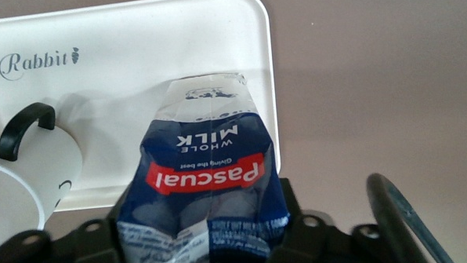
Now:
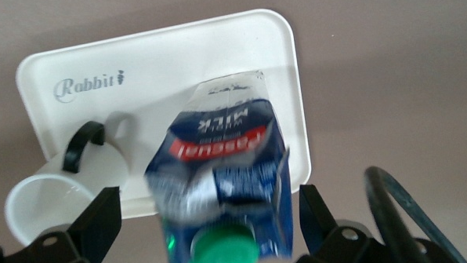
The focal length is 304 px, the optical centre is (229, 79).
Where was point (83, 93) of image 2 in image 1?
[32, 71]
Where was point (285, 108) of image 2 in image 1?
[257, 100]
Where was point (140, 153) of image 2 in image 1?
[98, 141]
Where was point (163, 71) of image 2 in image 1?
[123, 52]
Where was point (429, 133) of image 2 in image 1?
[406, 135]
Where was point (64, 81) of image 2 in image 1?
[10, 56]
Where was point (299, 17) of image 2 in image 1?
[277, 1]
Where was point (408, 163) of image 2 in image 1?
[382, 164]
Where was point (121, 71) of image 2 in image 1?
[75, 49]
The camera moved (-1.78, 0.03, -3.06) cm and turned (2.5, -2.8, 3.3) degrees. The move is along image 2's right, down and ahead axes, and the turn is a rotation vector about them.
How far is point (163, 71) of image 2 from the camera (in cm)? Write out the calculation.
Match in image 1: (123, 52)
Lens distortion: small
Corrected for the turn = (123, 52) rotated by (-2.5, 2.8, -3.3) degrees = (139, 71)
Parallax in x = 139 - 163 = -24 px
Pixels from centre = 139 - 229 = -90 px
Depth = (focal length × move right - pixels from centre × move ahead) / parallax = (304 × (-1.78) - (-90) × (-3.06)) / (-24) = (-541.12 - 275.4) / (-24) = -816.52 / (-24) = 34.0 cm
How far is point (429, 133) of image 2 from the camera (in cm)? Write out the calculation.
Match in image 1: (406, 135)
Lens distortion: small
Corrected for the turn = (406, 135) rotated by (-2.5, 2.8, -3.3) degrees = (432, 140)
Parallax in y = 140 - 133 = 7 px, too small to triangulate
Depth ≈ 35.2 cm
